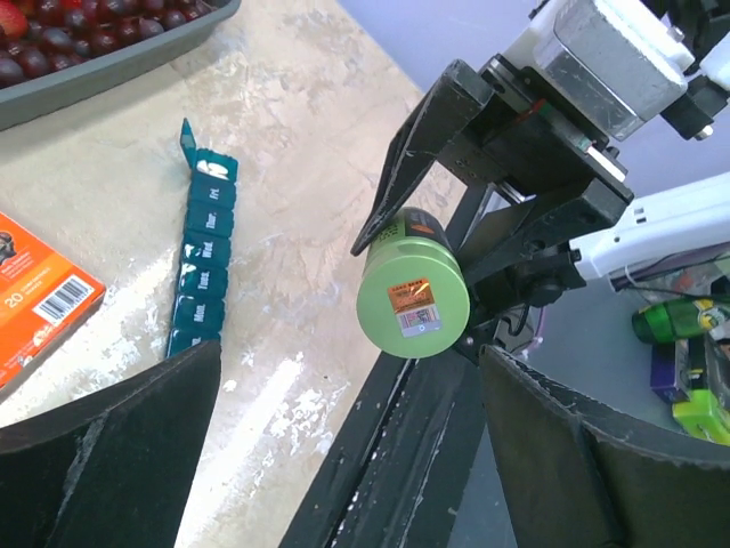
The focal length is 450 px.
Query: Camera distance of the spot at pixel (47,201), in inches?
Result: 13.5 inches
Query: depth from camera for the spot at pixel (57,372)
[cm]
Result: 31.0 centimeters
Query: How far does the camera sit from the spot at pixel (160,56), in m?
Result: 0.411 meters
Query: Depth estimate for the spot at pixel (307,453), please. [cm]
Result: 39.0 centimeters
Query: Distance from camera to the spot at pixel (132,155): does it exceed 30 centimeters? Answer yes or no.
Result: yes
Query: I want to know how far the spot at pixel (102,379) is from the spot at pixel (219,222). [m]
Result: 0.156 meters
